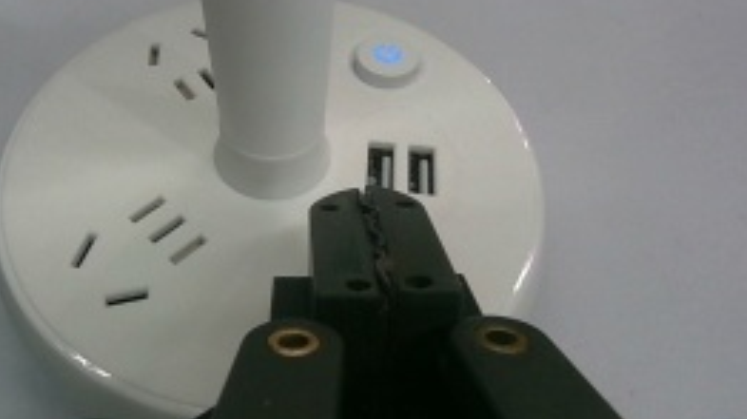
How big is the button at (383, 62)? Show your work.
Real span ≈ 1.5 cm
Endpoints: (354, 62), (420, 62)
Span in the image = 420 - 354 = 66 px
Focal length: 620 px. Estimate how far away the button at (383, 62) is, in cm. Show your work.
Depth = focal length * real span / span in the image = 620 * 1.5 / 66 = 14.1 cm
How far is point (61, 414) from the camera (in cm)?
12.7
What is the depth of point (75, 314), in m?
0.109
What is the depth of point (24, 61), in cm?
18.7
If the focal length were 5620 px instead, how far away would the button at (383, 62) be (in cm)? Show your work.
Depth = focal length * real span / span in the image = 5620 * 1.5 / 66 = 127.7 cm
